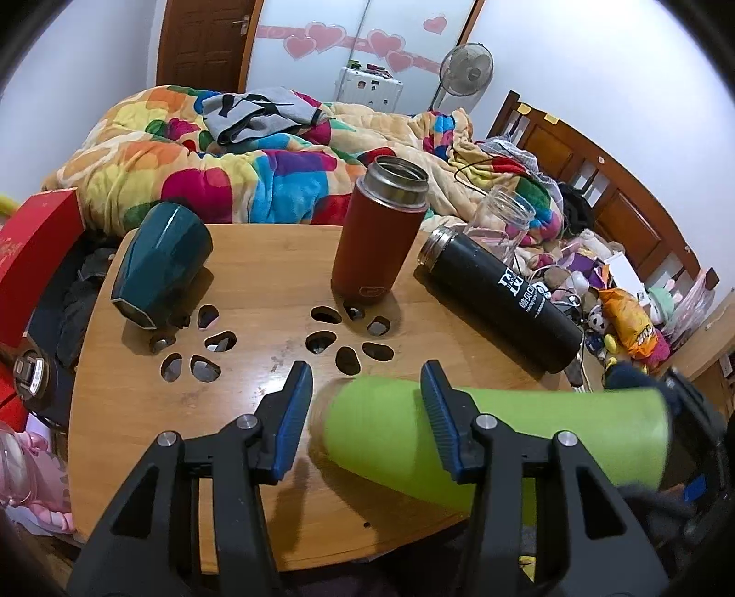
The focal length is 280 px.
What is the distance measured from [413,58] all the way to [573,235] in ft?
5.822

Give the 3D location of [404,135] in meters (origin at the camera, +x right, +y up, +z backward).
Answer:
(0.130, 0.575, -0.883)

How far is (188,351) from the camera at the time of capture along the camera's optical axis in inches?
7.36

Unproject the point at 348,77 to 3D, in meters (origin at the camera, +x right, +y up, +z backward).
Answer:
(-0.117, 1.287, -1.287)

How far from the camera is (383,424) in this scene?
0.124m

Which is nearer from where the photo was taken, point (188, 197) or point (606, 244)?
point (188, 197)

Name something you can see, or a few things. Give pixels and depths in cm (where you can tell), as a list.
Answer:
- colourful quilt [207,170]: 40.1 cm
- lime green cup [551,409]: 9.6 cm
- black flask [501,294]: 26.4 cm
- round wooden table [257,285]: 25.0 cm
- clear glass [501,221]
- teal mug [161,267]: 16.6 cm

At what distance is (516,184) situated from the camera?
0.713 meters

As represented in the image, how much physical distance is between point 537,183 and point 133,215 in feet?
3.295

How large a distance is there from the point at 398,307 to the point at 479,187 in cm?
69.4

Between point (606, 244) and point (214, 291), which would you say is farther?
point (606, 244)

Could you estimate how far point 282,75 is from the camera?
4.877 ft

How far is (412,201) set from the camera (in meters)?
0.194

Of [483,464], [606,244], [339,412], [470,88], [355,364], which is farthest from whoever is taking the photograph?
[470,88]

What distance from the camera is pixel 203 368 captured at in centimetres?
18.4

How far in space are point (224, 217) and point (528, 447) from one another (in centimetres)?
50.1

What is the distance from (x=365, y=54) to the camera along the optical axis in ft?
4.846

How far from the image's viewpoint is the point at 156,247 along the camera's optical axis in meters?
0.163
